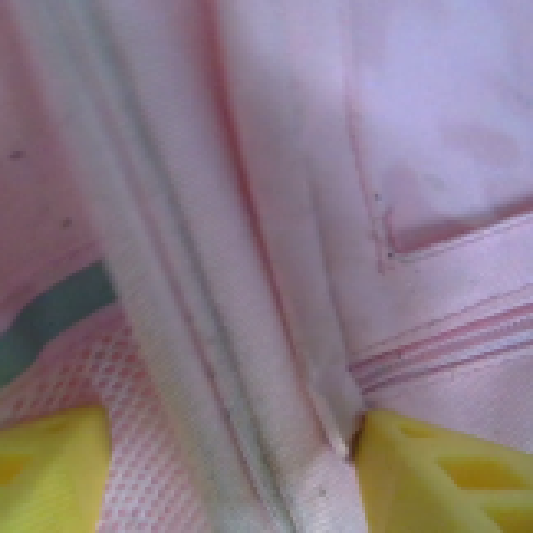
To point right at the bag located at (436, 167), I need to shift 4 cm right and 5 cm up.
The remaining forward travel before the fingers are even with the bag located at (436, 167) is 3 cm.
